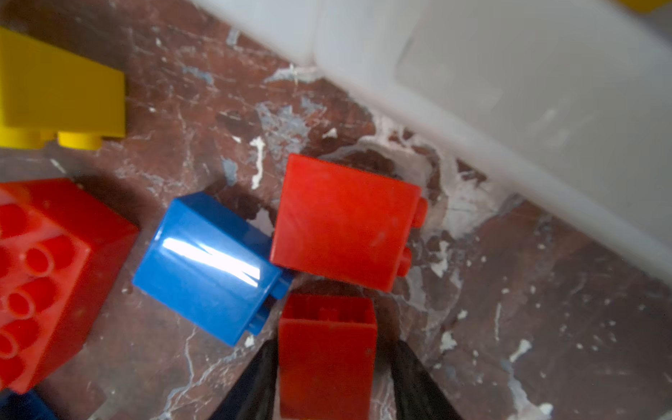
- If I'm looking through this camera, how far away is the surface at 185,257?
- 7.4 cm
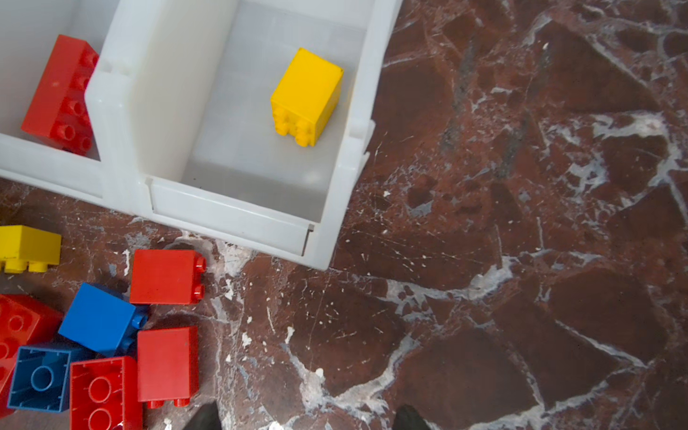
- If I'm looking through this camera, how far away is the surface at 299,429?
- 18.9 cm
